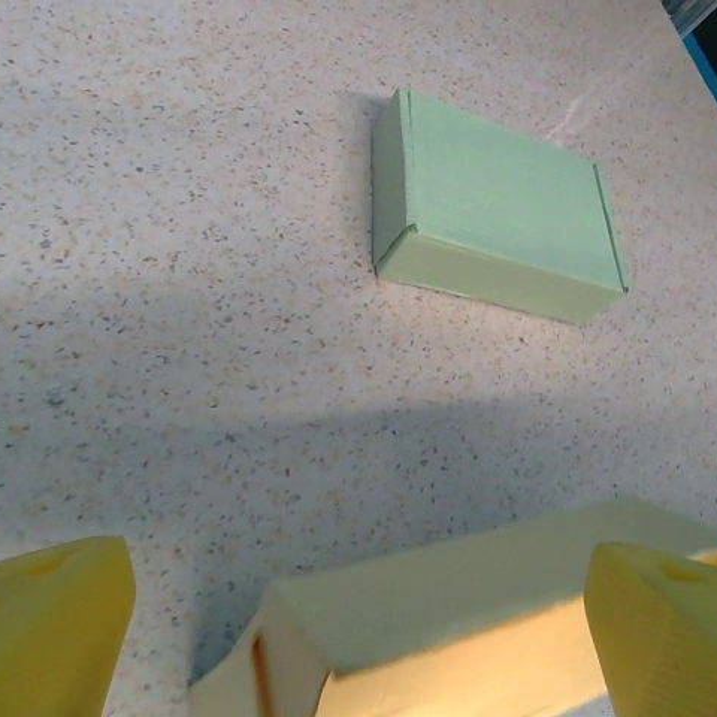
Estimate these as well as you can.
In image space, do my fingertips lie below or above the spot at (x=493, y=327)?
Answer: Below.
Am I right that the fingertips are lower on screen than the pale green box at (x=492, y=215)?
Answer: Yes.
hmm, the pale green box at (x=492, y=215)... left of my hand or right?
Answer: Right.
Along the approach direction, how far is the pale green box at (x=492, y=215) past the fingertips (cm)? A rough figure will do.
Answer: Roughly 26cm.
